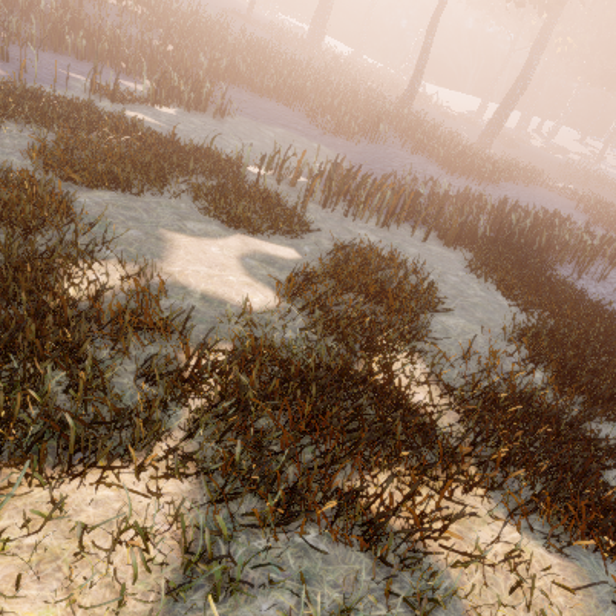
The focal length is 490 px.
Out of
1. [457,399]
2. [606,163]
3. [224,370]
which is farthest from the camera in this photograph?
[606,163]

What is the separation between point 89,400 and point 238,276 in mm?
3665

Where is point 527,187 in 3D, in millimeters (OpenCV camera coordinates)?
(15748, -8495, 35044)

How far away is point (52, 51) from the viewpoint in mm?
19797

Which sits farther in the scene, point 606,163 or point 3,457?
point 606,163

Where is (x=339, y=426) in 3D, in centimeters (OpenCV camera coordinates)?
(33, 124, 500)

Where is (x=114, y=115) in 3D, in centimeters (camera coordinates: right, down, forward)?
(-517, -511, 1359)

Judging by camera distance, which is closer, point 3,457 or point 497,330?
point 3,457

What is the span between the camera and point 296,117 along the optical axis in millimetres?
25234

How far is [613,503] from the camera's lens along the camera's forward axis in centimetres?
565

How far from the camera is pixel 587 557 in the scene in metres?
4.81

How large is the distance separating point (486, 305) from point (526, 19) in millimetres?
58542

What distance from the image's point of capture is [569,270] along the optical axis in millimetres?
16086

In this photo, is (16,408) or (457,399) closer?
(16,408)

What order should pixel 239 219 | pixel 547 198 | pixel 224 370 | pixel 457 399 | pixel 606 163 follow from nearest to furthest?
pixel 224 370
pixel 457 399
pixel 239 219
pixel 547 198
pixel 606 163

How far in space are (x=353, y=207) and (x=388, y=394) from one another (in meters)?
9.47

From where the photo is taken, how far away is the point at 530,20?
184ft

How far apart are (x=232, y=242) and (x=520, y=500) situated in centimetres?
623

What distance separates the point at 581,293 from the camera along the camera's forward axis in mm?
13405

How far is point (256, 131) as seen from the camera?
20714 millimetres

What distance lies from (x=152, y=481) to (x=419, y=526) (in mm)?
2359

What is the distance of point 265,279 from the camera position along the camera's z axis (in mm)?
8121

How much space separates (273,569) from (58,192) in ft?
23.4
